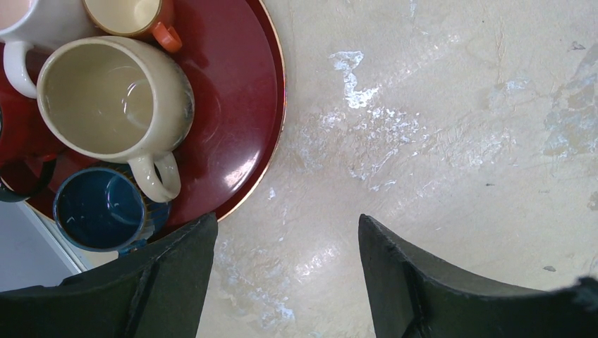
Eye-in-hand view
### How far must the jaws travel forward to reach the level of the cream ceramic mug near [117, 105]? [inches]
6.2 inches

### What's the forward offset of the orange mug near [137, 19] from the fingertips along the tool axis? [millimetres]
179 millimetres

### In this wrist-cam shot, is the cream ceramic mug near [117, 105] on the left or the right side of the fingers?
Left

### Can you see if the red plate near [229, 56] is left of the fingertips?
Yes

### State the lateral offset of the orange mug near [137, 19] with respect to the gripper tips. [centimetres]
Left by 12.8 centimetres

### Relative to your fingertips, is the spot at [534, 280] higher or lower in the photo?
Lower

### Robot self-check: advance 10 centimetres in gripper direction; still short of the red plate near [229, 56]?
Yes

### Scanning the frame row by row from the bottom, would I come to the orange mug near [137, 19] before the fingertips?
No

